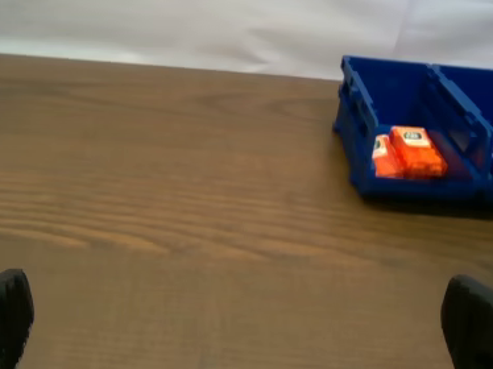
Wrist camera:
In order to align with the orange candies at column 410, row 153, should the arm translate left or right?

right

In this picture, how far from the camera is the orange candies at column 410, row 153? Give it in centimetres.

39.9

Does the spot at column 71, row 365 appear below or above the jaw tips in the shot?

below

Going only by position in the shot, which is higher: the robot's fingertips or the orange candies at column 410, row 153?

the orange candies at column 410, row 153

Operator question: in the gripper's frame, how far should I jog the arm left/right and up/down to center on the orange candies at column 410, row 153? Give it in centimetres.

right by 15.2, down by 11.3

